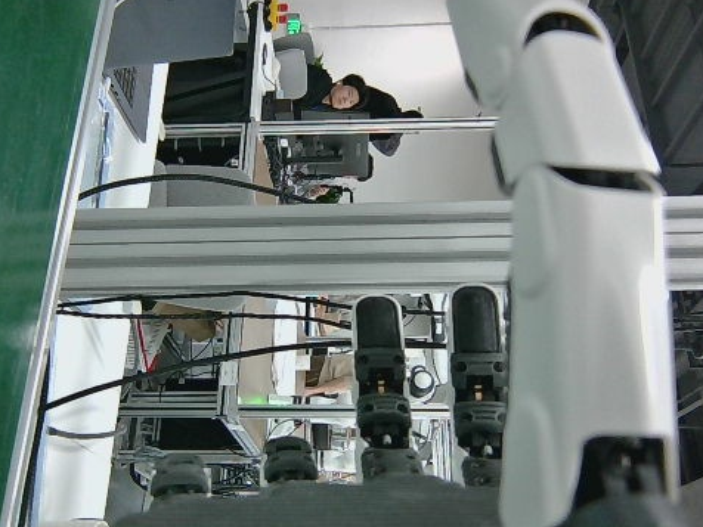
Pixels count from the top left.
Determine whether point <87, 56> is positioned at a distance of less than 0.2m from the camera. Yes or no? No
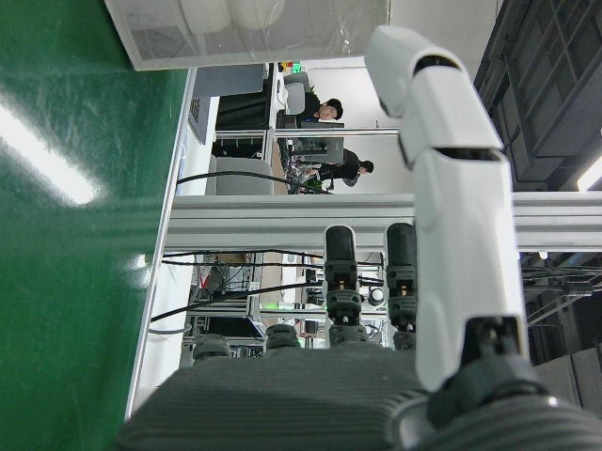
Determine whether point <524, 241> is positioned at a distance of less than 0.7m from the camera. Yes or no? Yes
